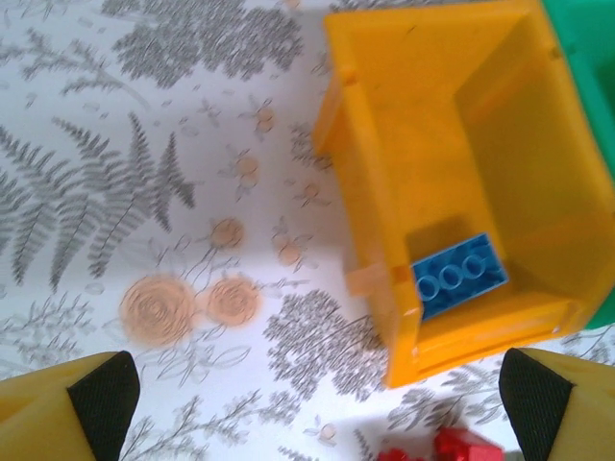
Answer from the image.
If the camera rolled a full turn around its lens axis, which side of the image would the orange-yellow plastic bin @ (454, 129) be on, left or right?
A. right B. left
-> A. right
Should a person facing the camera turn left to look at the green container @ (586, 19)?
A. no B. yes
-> B. yes
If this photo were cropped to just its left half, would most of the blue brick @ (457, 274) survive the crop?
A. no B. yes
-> A. no
